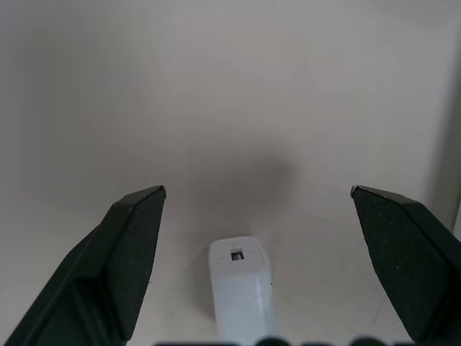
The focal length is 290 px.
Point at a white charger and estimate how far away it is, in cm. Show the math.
Location: (243, 289)
Opposite edges: (212, 294), (271, 288)
Apparent size = sqrt((271 - 212)^2 + (294 - 288)^2) = 59 px
Real size: about 2.3 cm
Depth = focal length * real size / apparent size = 290 * 2.3 / 59 = 11.3 cm
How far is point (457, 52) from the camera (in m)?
0.131
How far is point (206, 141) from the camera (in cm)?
12.7
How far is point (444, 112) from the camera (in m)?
0.134
